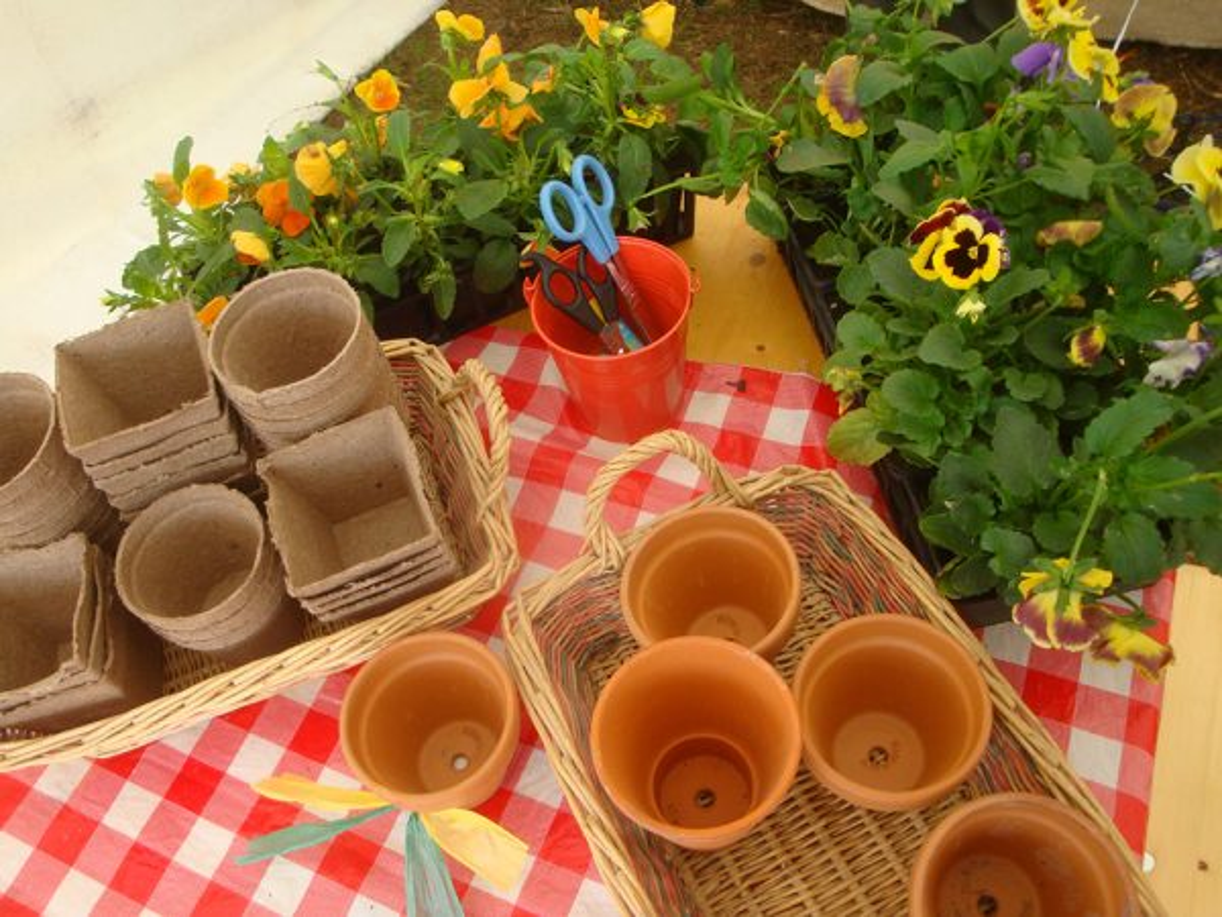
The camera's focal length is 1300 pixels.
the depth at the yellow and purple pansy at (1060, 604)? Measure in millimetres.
630 millimetres

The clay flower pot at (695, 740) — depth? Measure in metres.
0.745 metres

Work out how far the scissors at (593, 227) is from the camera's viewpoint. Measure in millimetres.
820 millimetres

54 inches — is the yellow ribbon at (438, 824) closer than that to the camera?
Yes

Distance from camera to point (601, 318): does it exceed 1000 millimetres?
No

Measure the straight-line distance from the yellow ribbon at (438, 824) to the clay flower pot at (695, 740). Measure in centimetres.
15.3 centimetres

